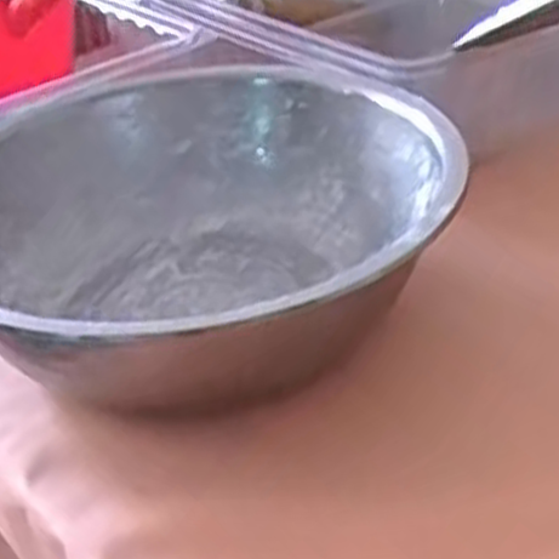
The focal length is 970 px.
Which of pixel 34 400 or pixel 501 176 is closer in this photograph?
pixel 34 400

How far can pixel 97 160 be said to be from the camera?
2.372 ft

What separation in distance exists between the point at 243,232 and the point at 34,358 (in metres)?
0.267

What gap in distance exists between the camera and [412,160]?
2.114ft

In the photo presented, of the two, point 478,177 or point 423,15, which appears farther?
point 423,15

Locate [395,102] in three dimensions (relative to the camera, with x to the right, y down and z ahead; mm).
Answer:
(74, -112, 626)

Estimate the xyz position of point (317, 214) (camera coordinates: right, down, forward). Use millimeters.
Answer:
(28, -49, 728)

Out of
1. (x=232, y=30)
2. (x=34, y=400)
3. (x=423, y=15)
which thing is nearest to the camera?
(x=34, y=400)

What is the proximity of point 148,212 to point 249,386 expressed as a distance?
227mm

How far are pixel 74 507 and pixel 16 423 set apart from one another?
8.4 centimetres

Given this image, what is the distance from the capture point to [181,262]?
702 mm

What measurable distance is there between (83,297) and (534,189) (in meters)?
0.339

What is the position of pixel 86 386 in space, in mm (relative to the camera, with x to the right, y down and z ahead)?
(-105, 58, 522)

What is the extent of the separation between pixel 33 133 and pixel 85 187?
2.16 inches

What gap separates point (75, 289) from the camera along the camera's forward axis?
2.227ft

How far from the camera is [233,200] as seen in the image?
0.752m

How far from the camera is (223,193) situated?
2.470 feet

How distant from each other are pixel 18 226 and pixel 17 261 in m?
0.026

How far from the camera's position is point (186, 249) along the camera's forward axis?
0.723 metres

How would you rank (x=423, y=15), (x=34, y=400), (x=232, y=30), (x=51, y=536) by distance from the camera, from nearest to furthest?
1. (x=51, y=536)
2. (x=34, y=400)
3. (x=232, y=30)
4. (x=423, y=15)

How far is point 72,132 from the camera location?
2.337ft

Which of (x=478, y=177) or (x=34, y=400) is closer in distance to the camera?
(x=34, y=400)

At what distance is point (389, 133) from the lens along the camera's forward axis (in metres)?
0.663
